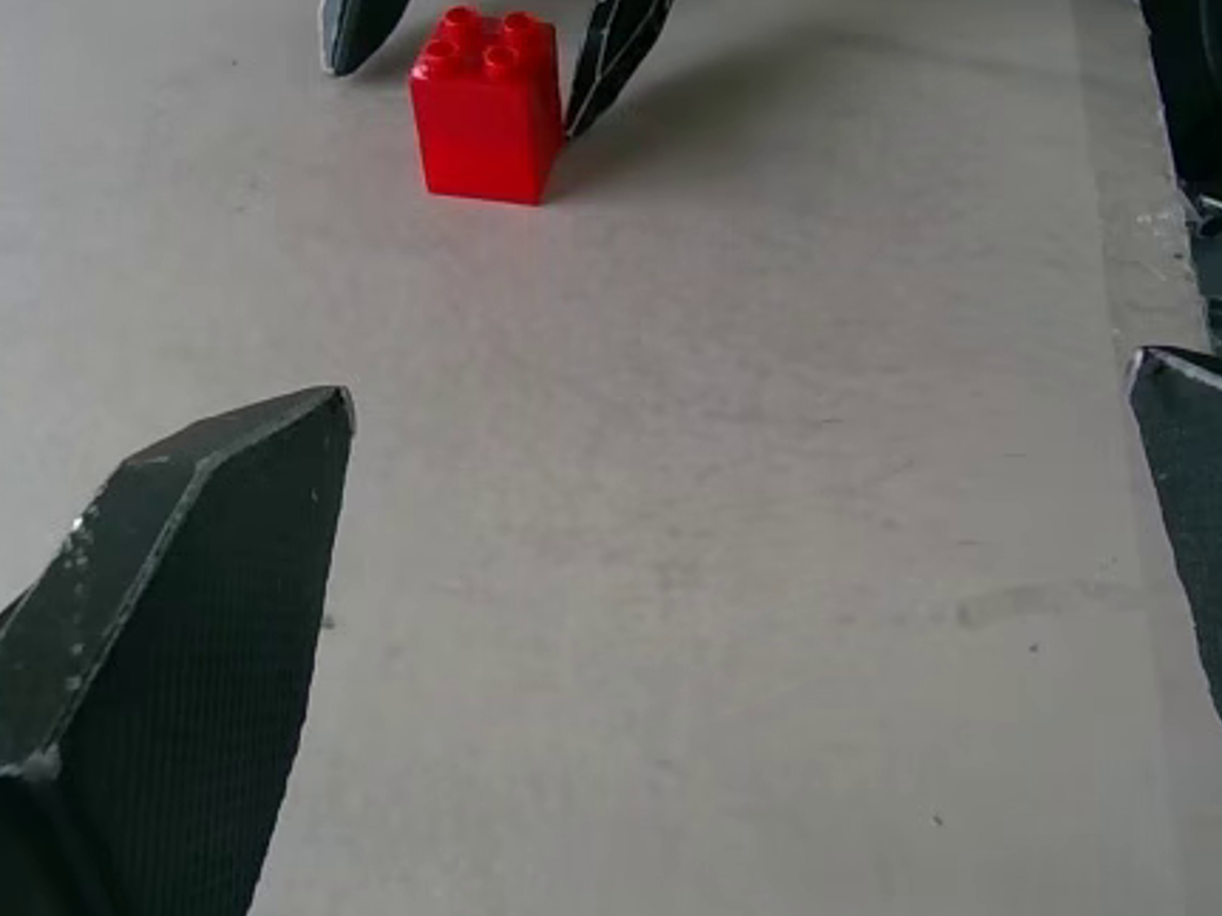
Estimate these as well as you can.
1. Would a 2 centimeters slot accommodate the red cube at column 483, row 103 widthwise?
no
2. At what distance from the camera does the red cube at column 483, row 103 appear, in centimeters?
about 27.8 centimeters
